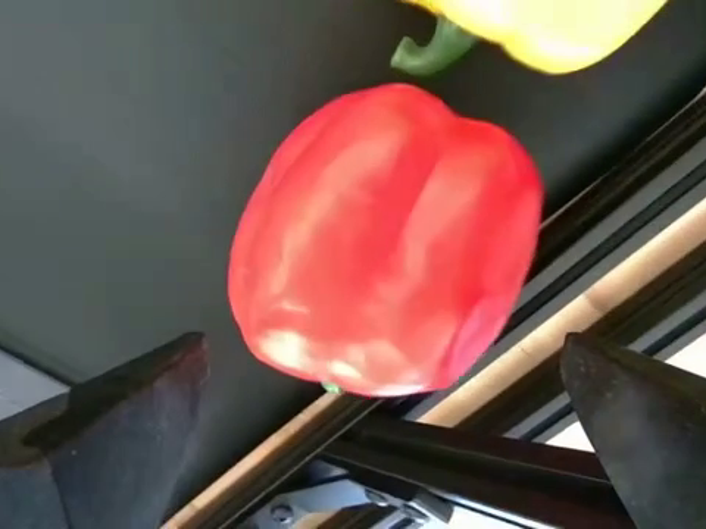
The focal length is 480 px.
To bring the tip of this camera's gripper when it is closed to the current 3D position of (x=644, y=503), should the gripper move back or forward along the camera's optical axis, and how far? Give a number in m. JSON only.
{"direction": "back", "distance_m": 0.027}

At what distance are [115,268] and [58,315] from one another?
31mm

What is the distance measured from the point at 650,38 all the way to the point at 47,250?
204mm

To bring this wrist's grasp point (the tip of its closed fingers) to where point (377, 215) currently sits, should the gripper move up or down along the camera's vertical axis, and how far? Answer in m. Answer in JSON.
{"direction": "up", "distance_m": 0.031}

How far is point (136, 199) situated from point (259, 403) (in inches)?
3.68

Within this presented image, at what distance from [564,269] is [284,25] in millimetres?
116

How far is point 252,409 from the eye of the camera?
0.639ft

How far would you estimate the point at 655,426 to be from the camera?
7.9cm

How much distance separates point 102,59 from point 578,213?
0.509 feet

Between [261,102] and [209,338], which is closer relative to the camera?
[261,102]

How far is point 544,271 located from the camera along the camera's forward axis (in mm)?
158

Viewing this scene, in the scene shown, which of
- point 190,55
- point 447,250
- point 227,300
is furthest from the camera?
point 227,300

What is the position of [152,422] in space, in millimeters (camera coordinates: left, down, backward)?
(34, 27, -80)

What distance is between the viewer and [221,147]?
0.150 m

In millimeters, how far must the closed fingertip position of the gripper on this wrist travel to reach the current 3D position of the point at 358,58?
88

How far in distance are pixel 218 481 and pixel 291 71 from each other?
0.174 meters

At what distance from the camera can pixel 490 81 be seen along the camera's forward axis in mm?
145

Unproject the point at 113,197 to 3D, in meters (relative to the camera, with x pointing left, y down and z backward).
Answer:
(0.078, -0.022, -0.154)

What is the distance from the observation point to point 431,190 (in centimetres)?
10.4

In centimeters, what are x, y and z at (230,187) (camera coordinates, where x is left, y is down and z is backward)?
(4.0, -2.5, -15.6)

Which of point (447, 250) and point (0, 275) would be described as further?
point (0, 275)

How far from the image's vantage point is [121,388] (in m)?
0.074

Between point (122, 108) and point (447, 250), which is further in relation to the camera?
point (122, 108)

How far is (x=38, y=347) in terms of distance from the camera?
17.4cm

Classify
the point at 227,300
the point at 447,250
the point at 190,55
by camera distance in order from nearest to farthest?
the point at 447,250
the point at 190,55
the point at 227,300

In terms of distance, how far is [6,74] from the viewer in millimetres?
136

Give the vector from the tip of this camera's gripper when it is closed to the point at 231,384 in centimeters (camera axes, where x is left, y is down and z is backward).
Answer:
(5.7, 2.8, -8.1)
